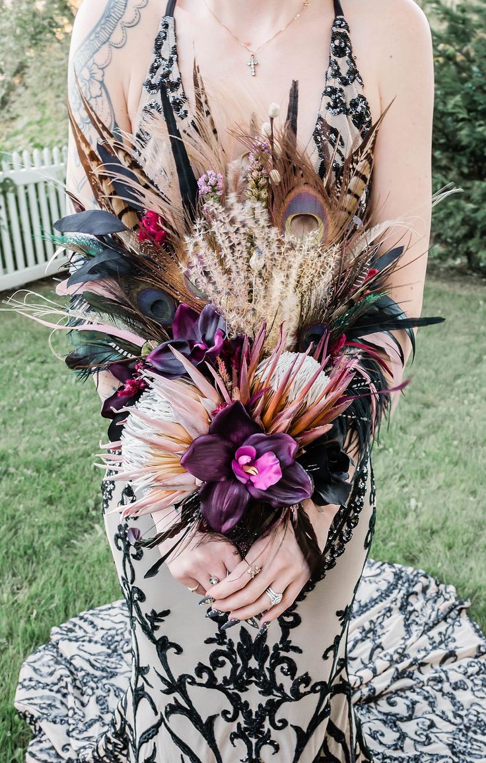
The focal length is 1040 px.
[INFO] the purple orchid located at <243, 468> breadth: 114 millimetres
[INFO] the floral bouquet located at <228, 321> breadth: 388 millimetres
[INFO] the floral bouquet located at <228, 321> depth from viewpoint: 936 millimetres
